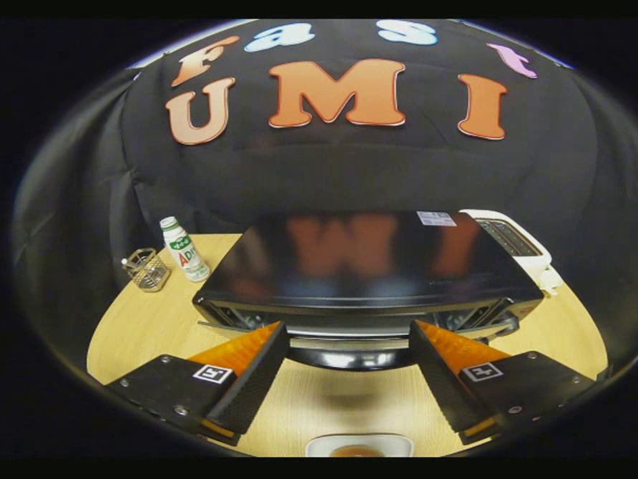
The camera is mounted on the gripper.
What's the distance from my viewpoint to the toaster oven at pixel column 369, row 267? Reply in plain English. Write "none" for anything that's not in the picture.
Approximately 24 cm.
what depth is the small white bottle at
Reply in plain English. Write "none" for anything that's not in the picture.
Somewhere near 49 cm.
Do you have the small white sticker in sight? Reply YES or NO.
YES
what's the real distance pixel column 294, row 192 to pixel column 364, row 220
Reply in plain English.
Just about 48 cm.
